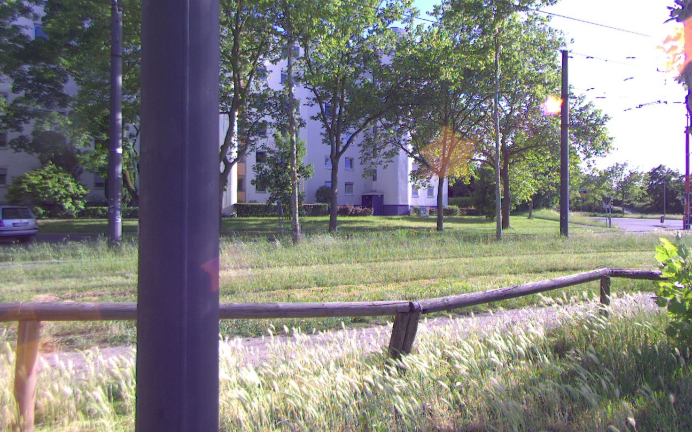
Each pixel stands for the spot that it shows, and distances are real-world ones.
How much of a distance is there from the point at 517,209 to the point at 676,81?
202ft

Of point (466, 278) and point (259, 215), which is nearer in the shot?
point (466, 278)

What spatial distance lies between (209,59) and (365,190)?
51.1 meters

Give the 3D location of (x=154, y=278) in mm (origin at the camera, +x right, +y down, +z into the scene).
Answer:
(-3134, 989, 7737)

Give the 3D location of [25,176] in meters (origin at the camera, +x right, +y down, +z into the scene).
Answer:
(-22.01, -2.60, 32.57)

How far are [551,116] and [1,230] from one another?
2857 cm

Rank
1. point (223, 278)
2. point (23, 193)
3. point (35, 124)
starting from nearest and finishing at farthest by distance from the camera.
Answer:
1. point (223, 278)
2. point (35, 124)
3. point (23, 193)

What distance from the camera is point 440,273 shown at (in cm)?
930

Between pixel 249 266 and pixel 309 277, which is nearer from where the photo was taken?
pixel 309 277

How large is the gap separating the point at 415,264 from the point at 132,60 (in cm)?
844

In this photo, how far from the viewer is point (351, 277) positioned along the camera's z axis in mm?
8745

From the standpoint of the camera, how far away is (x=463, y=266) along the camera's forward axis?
997cm

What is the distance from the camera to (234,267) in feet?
33.1

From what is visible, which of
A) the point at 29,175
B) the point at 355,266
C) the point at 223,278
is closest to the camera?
the point at 223,278

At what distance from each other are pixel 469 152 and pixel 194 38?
34.8 meters

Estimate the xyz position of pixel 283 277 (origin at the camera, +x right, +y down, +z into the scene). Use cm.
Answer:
(-109, 105, 827)

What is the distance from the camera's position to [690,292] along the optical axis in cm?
436

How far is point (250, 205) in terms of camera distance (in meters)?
41.4

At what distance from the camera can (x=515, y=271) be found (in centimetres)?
945

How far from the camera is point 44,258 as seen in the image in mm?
9685

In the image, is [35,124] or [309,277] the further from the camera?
[35,124]

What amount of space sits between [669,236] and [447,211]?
51382 millimetres

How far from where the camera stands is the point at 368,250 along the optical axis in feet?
42.3
